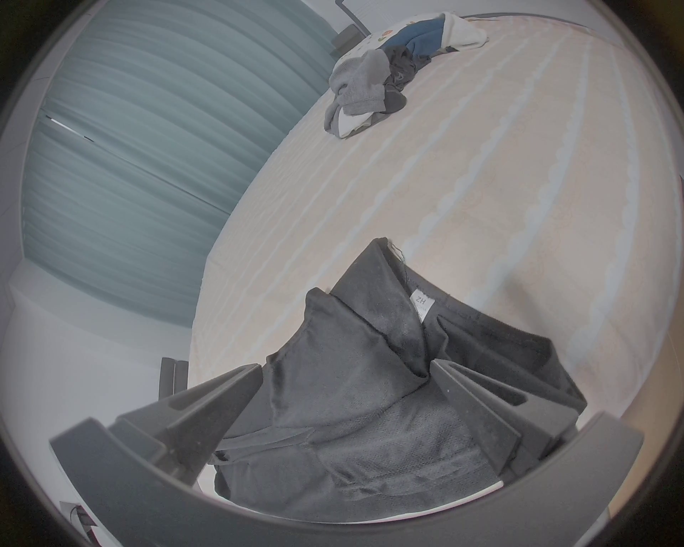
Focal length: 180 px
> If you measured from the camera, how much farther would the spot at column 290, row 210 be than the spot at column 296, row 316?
15 centimeters
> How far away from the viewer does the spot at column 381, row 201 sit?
22 centimeters
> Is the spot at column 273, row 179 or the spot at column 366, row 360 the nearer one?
the spot at column 366, row 360
